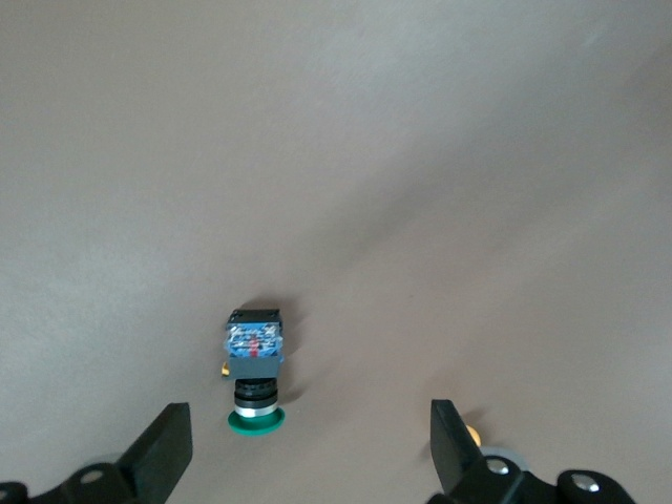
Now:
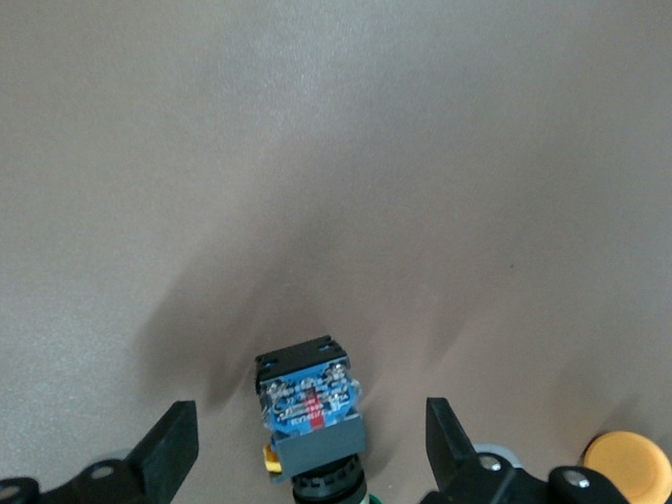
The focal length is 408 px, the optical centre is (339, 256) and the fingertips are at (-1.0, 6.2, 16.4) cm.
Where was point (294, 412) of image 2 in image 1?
[242, 345]
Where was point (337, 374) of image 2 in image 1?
[271, 331]
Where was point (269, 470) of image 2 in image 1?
[222, 373]
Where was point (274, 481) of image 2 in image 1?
[223, 379]
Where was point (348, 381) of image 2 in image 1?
[275, 336]
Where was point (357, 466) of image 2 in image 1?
[272, 386]
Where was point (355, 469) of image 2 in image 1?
[270, 387]
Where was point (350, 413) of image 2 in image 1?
[273, 354]
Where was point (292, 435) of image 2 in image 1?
[238, 356]
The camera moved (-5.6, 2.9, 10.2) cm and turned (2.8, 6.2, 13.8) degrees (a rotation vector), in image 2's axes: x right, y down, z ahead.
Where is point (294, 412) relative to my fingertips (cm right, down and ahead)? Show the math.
Same point in image 1: (242, 345)
Lens distortion: small
Corrected for the turn = (242, 345) rotated by (-2.8, -6.2, -13.8) degrees = (221, 396)
Shift in x = 221 − 294 = -73 px
Pixels from centre = 221 − 339 = -118 px
Depth = (focal length × move right − pixels from centre × move ahead) / shift = (408 × (-5.6) − (-118) × 10.2) / (-73) = (-2284.8 − (-1203.6)) / (-73) = -1081.2 / (-73) = 14.8 cm
Right of the camera = (x − centre x) × depth / focal length = (294 − 339) × 14.8 / 408 = -1.6 cm
Down from the camera = (y − centre y) × depth / focal length = (412 − 256) × 14.8 / 408 = 5.7 cm
Offset = (right, down, depth) − fingertips = (-1.6, 5.7, 14.8) − (-1.0, 6.2, 16.4) = (-0.6, -0.5, -1.6) cm
If I closed now, would that point be between the fingertips? yes
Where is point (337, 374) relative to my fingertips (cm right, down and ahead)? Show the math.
Same point in image 1: (271, 331)
Lens distortion: small
Corrected for the turn = (271, 331) rotated by (-2.8, -6.2, -13.8) degrees = (247, 374)
Shift in x = 247 − 337 = -90 px
Pixels from centre = 247 − 339 = -92 px
Depth = (focal length × move right − pixels from centre × move ahead) / shift = (408 × (-5.6) − (-92) × 10.2) / (-90) = (-2284.8 − (-938.4)) / (-90) = -1346.4 / (-90) = 15.0 cm
Right of the camera = (x − centre x) × depth / focal length = (337 − 339) × 15.0 / 408 = -0.1 cm
Down from the camera = (y − centre y) × depth / focal length = (374 − 256) × 15.0 / 408 = 4.3 cm
Offset = (right, down, depth) − fingertips = (-0.1, 4.3, 15.0) − (-1.0, 6.2, 16.4) = (0.9, -1.9, -1.4) cm
If I closed now, would that point be between the fingertips? no
